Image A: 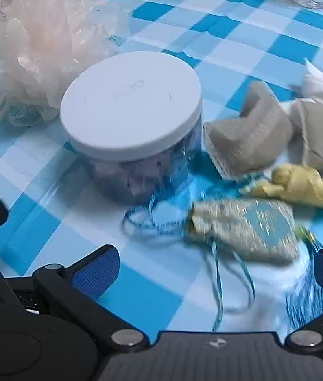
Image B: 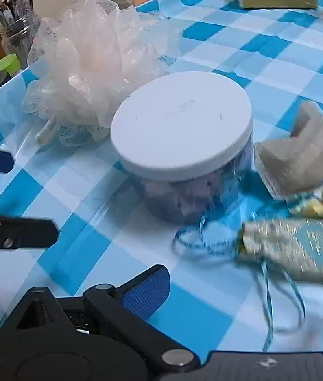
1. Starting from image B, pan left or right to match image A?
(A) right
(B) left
A
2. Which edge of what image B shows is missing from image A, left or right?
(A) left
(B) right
A
